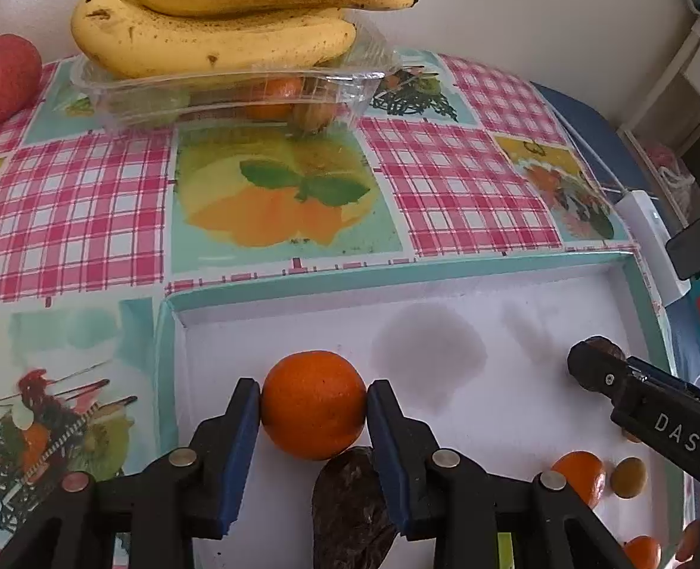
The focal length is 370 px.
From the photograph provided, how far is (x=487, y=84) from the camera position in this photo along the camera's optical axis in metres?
0.322

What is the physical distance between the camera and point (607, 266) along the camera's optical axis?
217 millimetres

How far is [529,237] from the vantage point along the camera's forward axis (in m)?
0.222

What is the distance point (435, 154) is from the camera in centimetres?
24.0

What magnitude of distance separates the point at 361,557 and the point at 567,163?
36.4 centimetres

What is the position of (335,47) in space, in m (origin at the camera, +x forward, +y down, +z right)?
(0.186, -0.142, -0.005)

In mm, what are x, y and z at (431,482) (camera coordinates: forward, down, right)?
(73, 44, 19)

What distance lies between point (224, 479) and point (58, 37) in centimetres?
38.2

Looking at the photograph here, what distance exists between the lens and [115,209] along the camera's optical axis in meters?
0.160

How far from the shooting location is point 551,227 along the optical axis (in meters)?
0.233

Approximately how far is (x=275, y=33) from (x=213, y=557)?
25.2cm

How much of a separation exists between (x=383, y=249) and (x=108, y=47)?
0.593 ft

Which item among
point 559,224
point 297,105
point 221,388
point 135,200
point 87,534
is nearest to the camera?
point 87,534

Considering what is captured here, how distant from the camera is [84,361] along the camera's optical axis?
0.129 m

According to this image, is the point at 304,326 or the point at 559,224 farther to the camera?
the point at 559,224

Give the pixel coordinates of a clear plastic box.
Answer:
(238, 90)

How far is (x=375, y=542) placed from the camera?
104 mm

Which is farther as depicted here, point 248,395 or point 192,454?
point 248,395

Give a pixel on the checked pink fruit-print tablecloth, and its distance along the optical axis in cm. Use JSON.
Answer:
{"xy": [77, 207], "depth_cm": 15.5}
